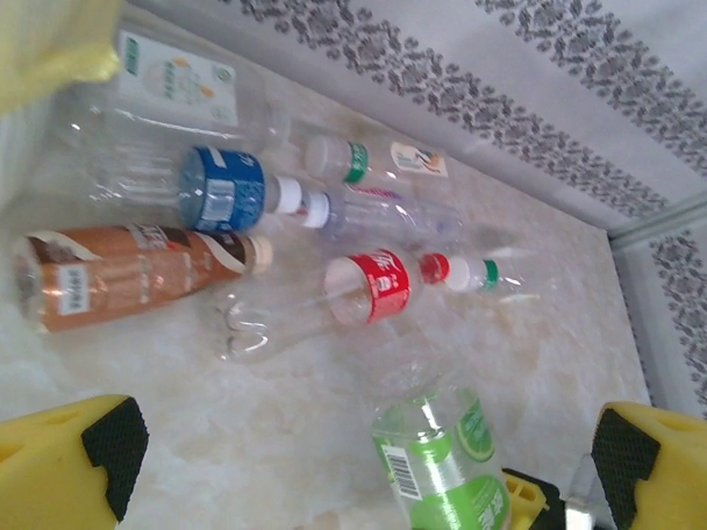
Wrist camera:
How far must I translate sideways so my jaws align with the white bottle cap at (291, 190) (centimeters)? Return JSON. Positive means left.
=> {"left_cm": 6.4}
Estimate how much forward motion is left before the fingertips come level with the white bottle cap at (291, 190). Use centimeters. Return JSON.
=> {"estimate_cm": 29.4}
